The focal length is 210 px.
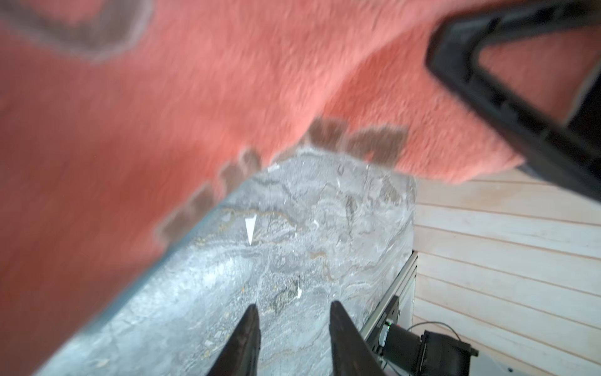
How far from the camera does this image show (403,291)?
549mm

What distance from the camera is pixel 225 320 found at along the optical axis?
14.5 cm

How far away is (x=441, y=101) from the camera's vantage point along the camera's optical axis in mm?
81

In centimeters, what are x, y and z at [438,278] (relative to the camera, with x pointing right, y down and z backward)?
(43.3, 23.8, -63.3)

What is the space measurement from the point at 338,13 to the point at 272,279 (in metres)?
0.165

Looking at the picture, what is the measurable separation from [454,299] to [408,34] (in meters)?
0.769

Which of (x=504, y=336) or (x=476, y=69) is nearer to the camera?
(x=476, y=69)

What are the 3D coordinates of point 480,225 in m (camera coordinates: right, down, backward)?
(0.486, 0.078, -0.549)

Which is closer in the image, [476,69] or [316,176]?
[476,69]

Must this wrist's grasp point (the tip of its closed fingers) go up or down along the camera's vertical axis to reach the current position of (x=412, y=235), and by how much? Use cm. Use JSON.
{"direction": "down", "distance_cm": 5.5}

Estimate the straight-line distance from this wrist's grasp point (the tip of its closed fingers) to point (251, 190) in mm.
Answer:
83

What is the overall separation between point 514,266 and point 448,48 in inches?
27.44

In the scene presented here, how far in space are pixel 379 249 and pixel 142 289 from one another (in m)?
0.357

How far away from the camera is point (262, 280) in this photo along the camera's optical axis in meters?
0.167

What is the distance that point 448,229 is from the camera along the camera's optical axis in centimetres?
59.4

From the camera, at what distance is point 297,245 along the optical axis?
196mm

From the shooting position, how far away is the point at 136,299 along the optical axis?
4.10 inches

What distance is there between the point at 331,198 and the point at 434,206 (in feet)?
1.718

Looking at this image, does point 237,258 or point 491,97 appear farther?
point 237,258

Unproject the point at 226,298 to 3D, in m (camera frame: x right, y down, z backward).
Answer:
(-0.046, 0.067, -0.144)

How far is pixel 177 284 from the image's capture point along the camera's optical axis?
0.386 ft

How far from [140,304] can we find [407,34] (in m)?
0.161

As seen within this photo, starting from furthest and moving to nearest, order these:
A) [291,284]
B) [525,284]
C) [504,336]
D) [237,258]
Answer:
[504,336]
[525,284]
[291,284]
[237,258]

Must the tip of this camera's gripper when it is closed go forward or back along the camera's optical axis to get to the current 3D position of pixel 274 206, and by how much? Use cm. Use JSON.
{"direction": "forward", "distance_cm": 7.4}

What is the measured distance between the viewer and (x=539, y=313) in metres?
0.505

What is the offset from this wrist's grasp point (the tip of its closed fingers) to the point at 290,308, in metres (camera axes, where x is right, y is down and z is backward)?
(-0.003, 0.050, -0.104)

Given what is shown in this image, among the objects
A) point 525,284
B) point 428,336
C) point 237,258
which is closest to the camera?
point 237,258
